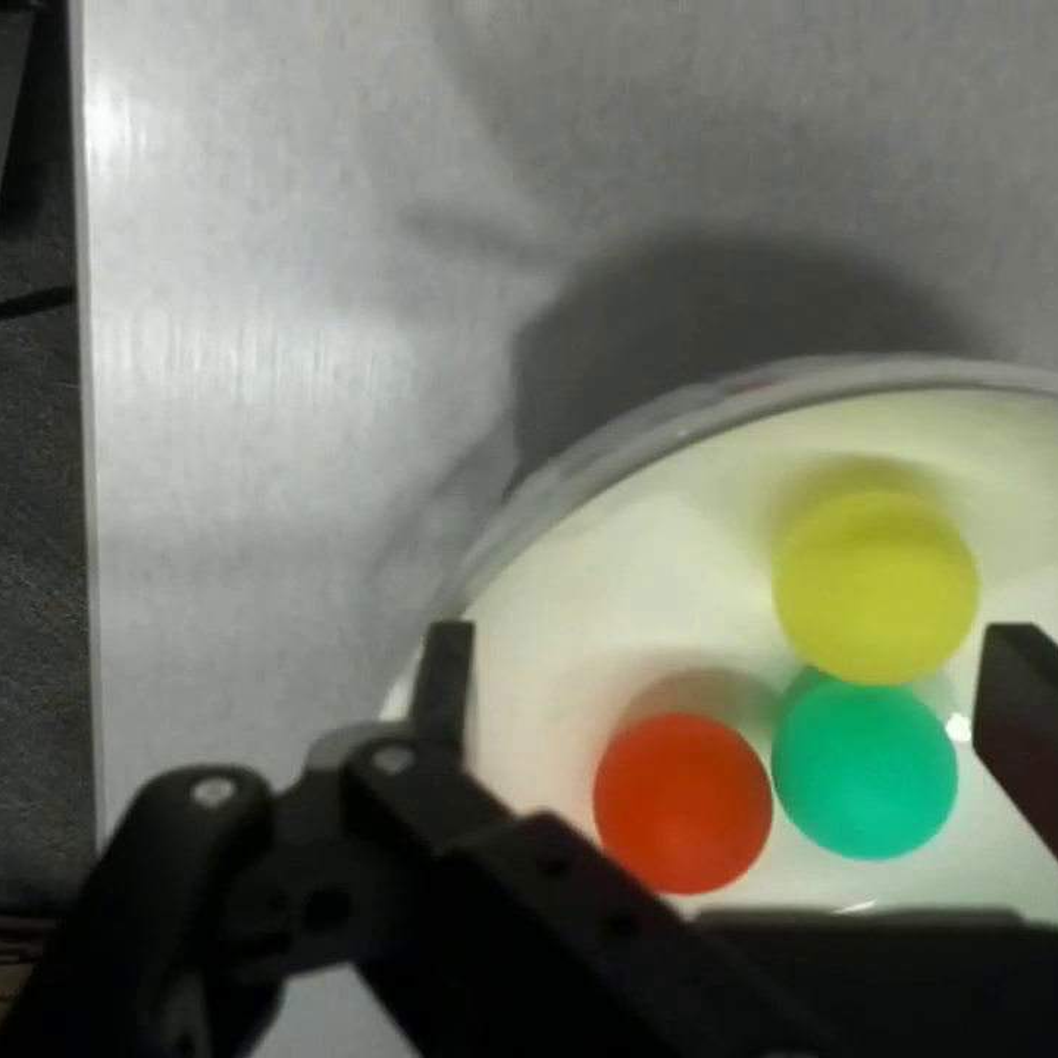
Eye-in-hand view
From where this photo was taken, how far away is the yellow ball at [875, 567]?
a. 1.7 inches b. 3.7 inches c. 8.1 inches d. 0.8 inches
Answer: c.
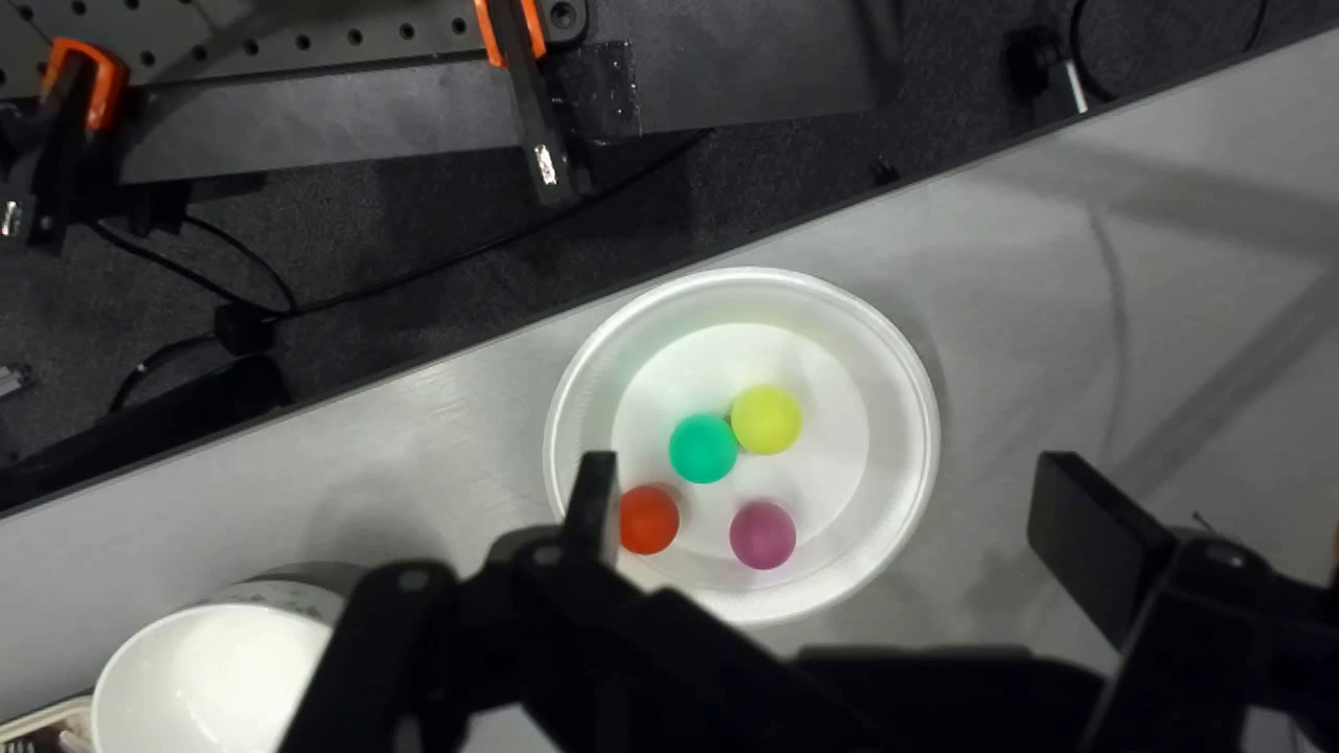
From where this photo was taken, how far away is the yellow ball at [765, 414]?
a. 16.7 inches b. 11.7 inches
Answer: a.
